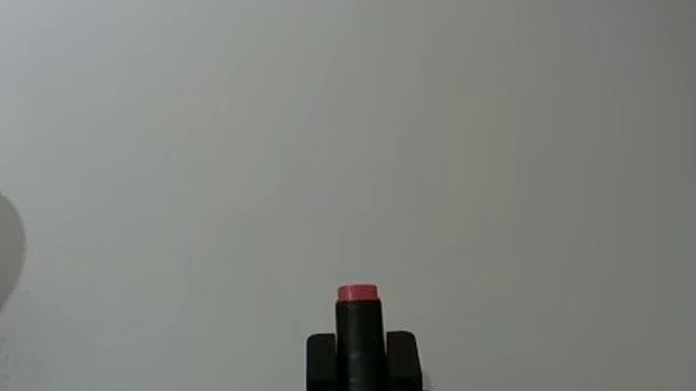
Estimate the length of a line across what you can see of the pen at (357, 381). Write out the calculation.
Physical size ≈ 1.2 cm
Opposite edges: (338, 382), (386, 380)
Apparent size = sqrt((386 - 338)^2 + (382 - 380)^2) = 48 px
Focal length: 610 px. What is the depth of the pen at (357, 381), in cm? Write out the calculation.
Depth = focal length * physical size / apparent size = 610 * 1.2 / 48 = 15.2 cm
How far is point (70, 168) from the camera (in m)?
0.304
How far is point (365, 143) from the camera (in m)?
0.316
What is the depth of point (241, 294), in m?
0.276
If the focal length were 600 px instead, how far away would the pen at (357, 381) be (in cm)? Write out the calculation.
Depth = focal length * physical size / apparent size = 600 * 1.2 / 48 = 15.0 cm
